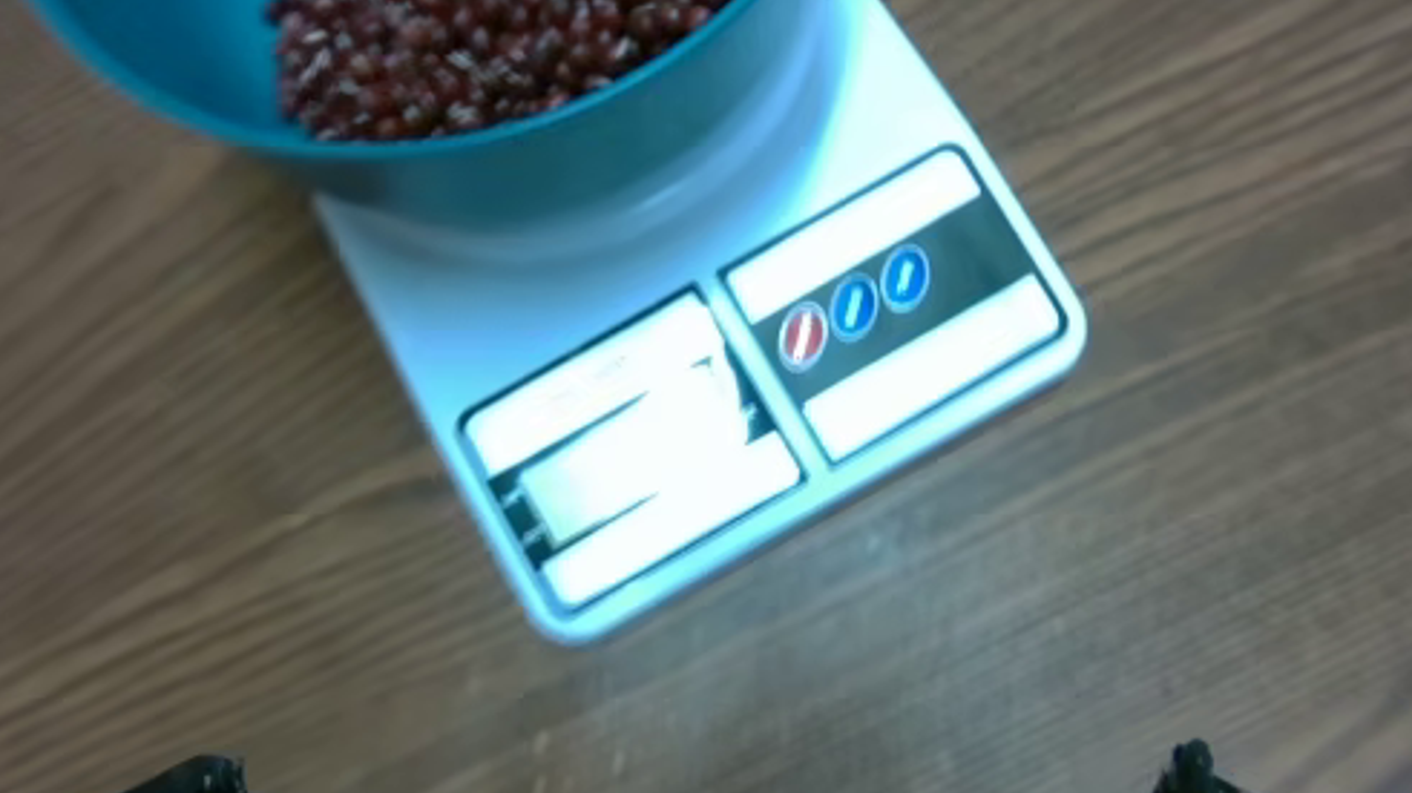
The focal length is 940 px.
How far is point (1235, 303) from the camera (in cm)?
23.7
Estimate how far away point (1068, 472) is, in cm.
23.2
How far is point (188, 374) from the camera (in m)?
0.26
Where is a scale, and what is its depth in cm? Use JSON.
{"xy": [685, 360], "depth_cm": 22.6}
